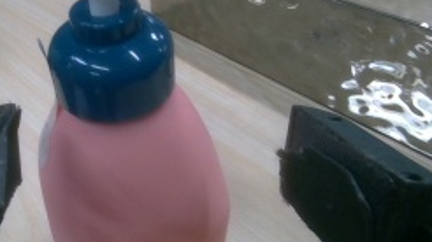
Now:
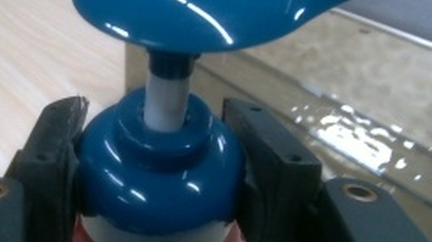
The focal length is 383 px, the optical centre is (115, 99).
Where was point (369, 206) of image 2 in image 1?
on the gripper
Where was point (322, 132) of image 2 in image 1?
hidden
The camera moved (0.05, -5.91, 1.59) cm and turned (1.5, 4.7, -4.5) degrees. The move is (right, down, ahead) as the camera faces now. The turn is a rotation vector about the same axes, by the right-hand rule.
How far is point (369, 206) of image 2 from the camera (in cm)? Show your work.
In image 1: it moves with the camera, so can't triangulate
Estimated depth ≈ 5.8 cm
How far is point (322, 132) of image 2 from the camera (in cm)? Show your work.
In image 1: hidden, so can't triangulate
Estimated depth ≈ 31.8 cm
